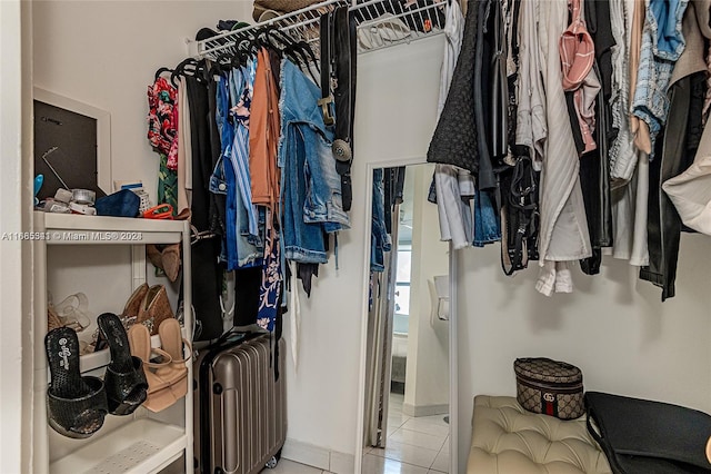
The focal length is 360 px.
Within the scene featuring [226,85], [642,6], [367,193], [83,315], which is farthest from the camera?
[367,193]

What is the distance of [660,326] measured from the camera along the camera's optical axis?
4.47ft

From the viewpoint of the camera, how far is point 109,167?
1.36 meters

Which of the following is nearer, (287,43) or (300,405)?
(287,43)

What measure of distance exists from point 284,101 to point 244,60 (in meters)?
0.30

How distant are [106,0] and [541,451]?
86.2 inches

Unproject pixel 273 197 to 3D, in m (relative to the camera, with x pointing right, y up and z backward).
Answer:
(-0.31, 0.15, -1.36)

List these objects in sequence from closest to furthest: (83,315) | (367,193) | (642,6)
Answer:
(642,6) → (83,315) → (367,193)

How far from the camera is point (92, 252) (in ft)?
4.33

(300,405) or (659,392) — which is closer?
(659,392)

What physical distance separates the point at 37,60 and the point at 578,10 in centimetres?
161

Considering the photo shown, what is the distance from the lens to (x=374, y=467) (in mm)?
1645

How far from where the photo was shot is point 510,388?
1.56 meters

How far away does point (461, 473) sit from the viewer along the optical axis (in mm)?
1612

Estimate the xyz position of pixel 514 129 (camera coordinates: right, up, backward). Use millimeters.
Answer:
(442, 297, -1005)

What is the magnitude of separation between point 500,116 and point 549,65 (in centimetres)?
17

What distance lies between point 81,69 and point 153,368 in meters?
1.07

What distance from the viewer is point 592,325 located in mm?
1444

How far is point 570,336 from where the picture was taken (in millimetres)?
1477

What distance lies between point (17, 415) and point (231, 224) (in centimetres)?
80

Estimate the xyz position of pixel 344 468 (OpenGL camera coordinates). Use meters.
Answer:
(-0.05, -1.12, -1.76)

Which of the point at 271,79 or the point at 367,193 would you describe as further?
the point at 367,193

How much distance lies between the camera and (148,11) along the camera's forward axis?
1.51 meters
